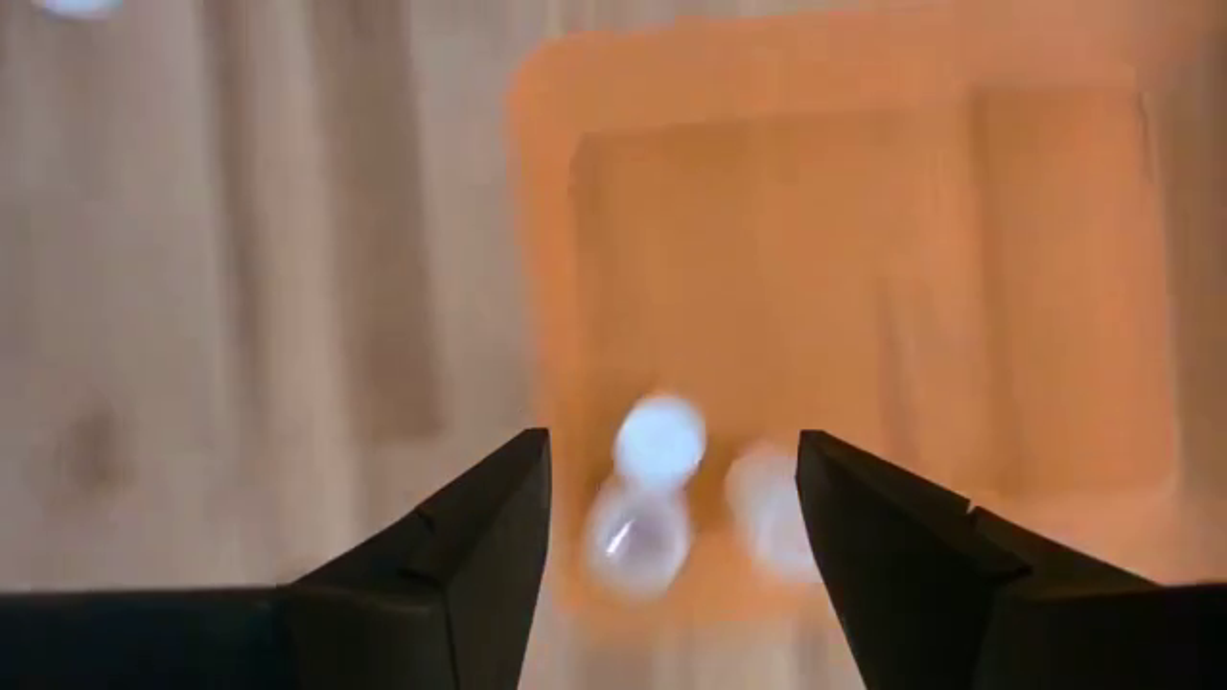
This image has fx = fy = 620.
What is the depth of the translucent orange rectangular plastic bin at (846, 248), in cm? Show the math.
True size ~ 25.0 cm
Edge pixels: (537, 339), (1165, 282)
Apparent size = sqrt((1165 - 537)**2 + (339 - 282)**2) = 631 px
Distance from the camera = focal length * true size / apparent size = 620 * 25.0 / 631 = 24.6 cm
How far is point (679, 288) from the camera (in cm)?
25.0
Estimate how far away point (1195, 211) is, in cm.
23.8
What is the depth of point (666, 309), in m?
0.251
